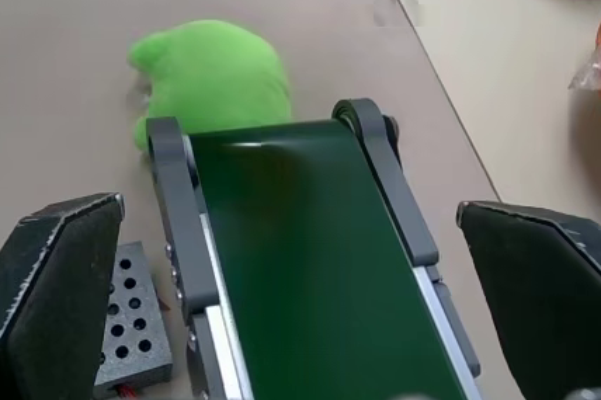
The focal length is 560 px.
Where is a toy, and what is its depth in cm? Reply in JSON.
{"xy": [215, 75], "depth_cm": 28.3}
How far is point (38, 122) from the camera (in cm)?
31.7
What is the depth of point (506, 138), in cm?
35.3
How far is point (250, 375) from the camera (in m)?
0.194
